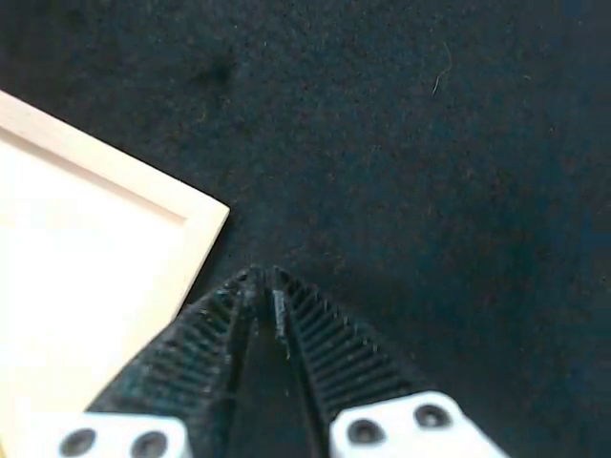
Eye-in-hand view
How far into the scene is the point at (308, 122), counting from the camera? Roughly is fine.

roughly 16 centimeters

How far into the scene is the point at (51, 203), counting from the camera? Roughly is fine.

roughly 14 centimeters

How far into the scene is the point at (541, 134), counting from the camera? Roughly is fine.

roughly 17 centimeters

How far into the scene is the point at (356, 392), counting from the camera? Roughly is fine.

roughly 8 centimeters

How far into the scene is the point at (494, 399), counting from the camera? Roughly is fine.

roughly 16 centimeters

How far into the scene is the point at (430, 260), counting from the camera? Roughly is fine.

roughly 16 centimeters

